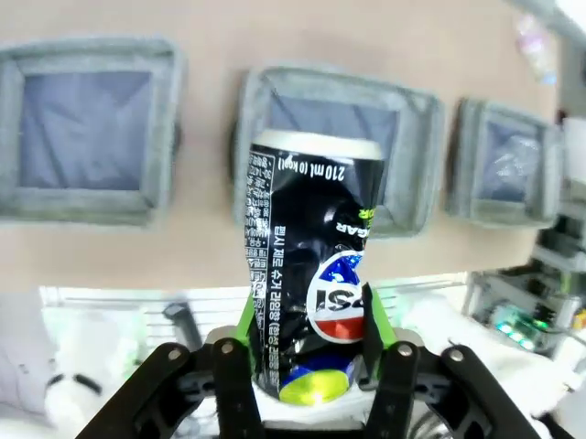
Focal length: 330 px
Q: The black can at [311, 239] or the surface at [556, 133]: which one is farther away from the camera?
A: The surface at [556, 133] is the more distant one.
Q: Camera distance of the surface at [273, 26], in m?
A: About 0.40 meters.
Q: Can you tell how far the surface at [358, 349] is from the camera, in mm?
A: I'd estimate 127 millimeters.
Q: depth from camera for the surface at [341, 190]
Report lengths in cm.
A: Roughly 11 centimeters from the viewpoint.
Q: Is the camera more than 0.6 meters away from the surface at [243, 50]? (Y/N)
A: N
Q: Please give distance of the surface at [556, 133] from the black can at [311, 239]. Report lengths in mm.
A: Around 723 millimeters.
